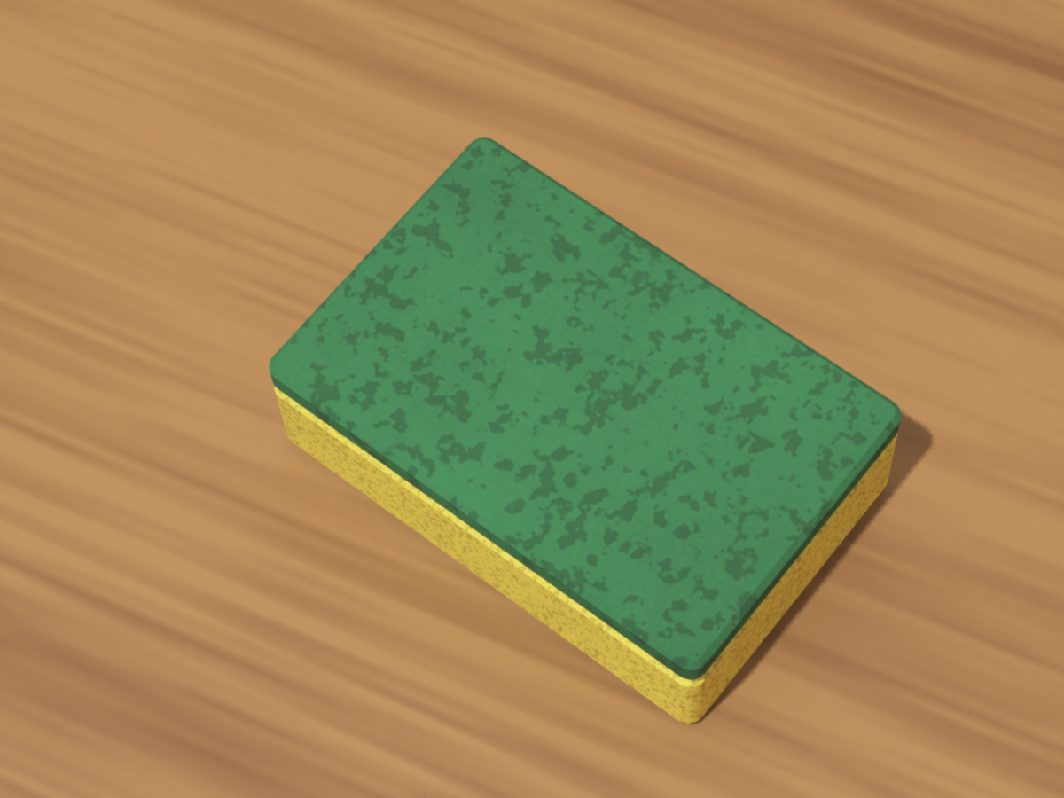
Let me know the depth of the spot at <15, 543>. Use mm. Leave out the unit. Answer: 428
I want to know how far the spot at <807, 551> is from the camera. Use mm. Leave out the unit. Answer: 403
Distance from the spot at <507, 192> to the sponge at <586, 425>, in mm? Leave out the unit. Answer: 44
